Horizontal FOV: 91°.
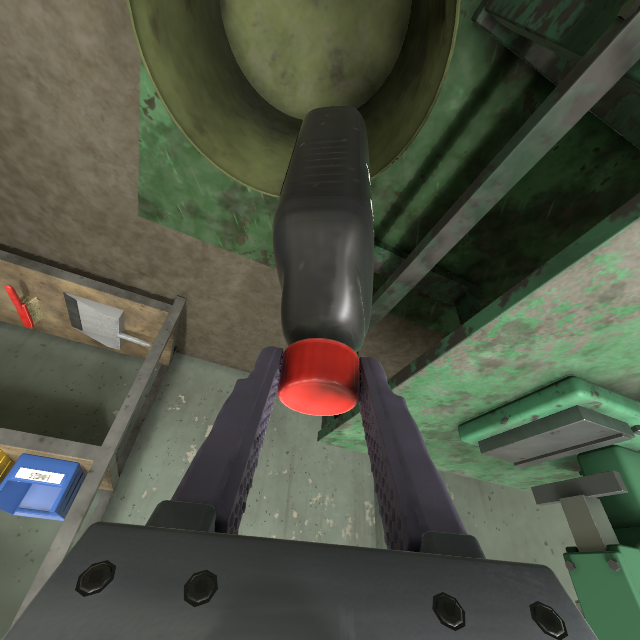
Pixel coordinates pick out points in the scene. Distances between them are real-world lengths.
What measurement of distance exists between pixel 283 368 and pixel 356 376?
3.5 centimetres

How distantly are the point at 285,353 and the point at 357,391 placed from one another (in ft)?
0.129

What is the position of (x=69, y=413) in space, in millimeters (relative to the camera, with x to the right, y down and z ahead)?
(-1050, 392, 1320)

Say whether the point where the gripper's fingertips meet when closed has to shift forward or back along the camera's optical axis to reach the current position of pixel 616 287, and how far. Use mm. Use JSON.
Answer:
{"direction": "forward", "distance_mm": 118}

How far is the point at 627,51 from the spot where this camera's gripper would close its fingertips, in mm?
384

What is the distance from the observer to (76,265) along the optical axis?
1.233 m

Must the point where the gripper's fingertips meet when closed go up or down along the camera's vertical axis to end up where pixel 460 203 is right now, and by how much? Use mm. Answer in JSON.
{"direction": "up", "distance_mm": 171}

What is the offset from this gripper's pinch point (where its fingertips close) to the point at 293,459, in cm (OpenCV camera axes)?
(-13.5, 68.8, 144.3)

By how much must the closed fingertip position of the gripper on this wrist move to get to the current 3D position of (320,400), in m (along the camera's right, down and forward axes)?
(0.000, 0.014, -0.017)

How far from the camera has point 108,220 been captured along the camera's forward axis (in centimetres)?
106.3

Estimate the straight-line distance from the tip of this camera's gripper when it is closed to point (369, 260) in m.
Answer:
0.062

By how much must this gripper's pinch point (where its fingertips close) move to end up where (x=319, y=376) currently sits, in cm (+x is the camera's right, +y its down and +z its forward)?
(0.0, 0.0, -3.1)

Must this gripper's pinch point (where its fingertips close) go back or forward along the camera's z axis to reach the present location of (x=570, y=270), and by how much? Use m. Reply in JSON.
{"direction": "forward", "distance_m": 0.107}

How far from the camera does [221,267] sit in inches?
46.83

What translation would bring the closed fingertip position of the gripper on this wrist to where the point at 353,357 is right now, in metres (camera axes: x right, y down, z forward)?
(0.016, -0.007, -0.016)

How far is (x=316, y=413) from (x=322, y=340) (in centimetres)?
4.1

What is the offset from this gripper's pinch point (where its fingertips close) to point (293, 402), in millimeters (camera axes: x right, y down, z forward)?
(-13, 16, -13)

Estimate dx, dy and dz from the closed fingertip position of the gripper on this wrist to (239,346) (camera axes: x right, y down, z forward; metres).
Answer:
(-0.405, 0.109, 1.419)

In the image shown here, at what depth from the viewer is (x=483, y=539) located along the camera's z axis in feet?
3.492

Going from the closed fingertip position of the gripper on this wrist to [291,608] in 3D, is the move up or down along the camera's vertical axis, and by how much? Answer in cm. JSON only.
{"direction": "down", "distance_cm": 1.7}
